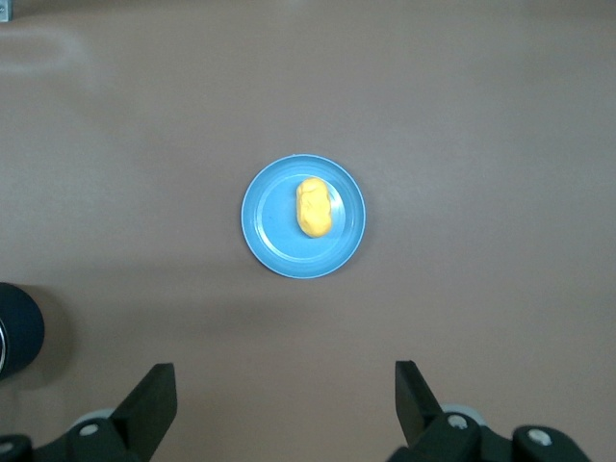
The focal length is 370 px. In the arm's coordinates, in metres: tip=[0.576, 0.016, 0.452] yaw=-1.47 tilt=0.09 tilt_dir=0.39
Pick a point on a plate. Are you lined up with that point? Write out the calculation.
Plate: at (298, 255)
Where the gripper would land: (308, 260)
Error right in the image ≈ -0.015 m
Error up in the image ≈ 0.008 m
Image right, in the arm's axes = (cos(yaw), sin(yaw)) = (cos(-1.47), sin(-1.47)) = (0.101, -0.995)
Image up, in the arm's axes = (-sin(yaw), cos(yaw)) = (0.995, 0.101)
Move = error right * image right + error up * image up = -0.015 * (0.101, -0.995) + 0.008 * (0.995, 0.101) = (0.006, 0.016) m
Goal = tip + move = (0.576, 0.016) + (0.006, 0.016) = (0.582, 0.032) m
Length of the move = sqrt(0.006^2 + 0.016^2) = 0.017 m
Lined up (within 0.02 m)? 0.017 < 0.02, so yes
